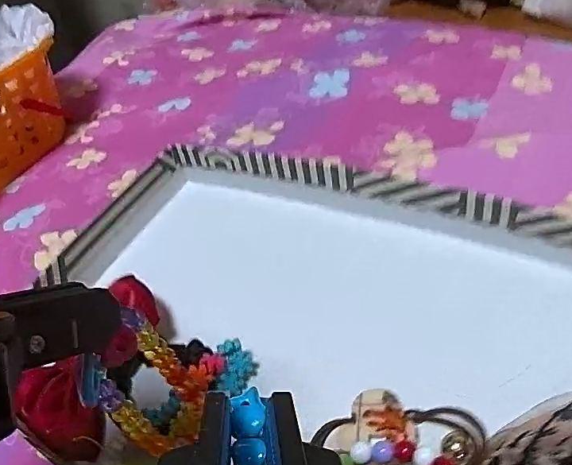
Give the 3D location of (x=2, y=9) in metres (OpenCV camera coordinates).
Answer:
(-0.326, -0.278, 0.472)

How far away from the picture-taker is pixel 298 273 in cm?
28.8

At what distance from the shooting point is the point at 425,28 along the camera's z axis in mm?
564

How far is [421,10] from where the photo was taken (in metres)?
0.71

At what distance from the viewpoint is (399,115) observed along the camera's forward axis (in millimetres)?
409

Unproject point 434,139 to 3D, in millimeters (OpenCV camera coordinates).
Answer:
(119, -75, 375)

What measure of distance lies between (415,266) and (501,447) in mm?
123

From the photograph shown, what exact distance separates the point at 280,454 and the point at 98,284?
25.6 centimetres

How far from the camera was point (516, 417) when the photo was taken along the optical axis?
0.20m

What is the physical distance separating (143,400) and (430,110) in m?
0.33

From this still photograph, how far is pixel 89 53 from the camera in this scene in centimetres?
65.7

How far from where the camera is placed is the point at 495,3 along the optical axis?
687 mm

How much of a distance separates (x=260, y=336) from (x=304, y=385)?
0.132 ft

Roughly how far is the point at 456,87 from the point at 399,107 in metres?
0.07

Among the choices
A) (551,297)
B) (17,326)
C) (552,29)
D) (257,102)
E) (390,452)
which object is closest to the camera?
(17,326)

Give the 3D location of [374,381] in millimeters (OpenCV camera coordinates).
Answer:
(44, 71, 226)

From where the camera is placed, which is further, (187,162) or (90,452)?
(187,162)

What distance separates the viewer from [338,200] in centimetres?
31.3

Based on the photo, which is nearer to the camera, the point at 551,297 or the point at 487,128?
the point at 551,297

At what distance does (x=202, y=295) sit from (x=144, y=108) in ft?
1.01

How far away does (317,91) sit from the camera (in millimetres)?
462

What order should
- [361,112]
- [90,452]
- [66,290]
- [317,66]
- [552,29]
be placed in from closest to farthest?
1. [66,290]
2. [90,452]
3. [361,112]
4. [317,66]
5. [552,29]

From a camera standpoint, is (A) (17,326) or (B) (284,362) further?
(B) (284,362)
